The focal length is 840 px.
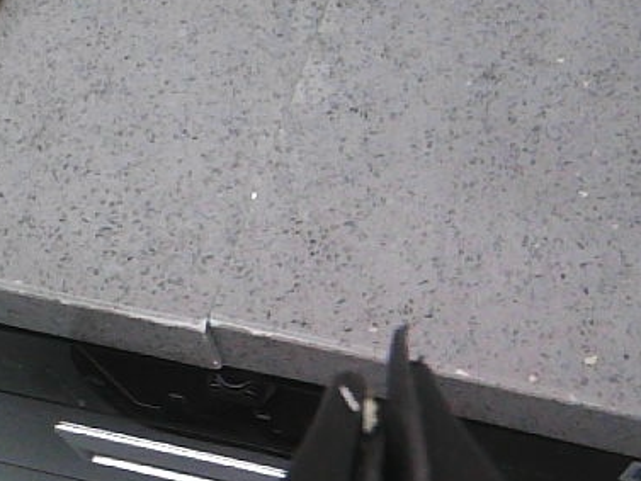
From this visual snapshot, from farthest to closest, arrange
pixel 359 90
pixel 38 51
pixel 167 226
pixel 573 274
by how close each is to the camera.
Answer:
1. pixel 38 51
2. pixel 359 90
3. pixel 167 226
4. pixel 573 274

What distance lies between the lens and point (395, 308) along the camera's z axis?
0.314 meters

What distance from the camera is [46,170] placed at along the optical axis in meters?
0.358

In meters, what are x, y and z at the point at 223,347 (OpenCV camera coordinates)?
(-0.037, 0.041, 0.329)

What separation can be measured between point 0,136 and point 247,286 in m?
0.134

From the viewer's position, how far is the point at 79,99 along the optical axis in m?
0.377

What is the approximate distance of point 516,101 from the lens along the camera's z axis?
1.189 feet

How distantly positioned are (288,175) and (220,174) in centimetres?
2.8

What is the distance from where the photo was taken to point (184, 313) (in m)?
0.319

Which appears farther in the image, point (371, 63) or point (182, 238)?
point (371, 63)

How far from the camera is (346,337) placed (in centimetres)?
30.9

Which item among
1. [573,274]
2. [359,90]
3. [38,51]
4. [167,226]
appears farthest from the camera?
[38,51]

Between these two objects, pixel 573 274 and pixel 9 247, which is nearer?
pixel 573 274

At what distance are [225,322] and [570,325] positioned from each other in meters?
0.128

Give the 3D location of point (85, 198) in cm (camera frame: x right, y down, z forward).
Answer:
(-9.6, -1.8, 34.9)

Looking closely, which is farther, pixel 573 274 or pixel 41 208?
pixel 41 208

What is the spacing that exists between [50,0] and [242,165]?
0.467 feet

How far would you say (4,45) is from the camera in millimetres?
398

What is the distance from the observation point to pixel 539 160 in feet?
1.132

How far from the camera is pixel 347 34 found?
38.7cm

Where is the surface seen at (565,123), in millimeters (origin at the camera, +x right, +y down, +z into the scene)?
(106, -51, 354)

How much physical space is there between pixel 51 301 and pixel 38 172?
2.42 inches

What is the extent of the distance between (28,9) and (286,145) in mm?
154
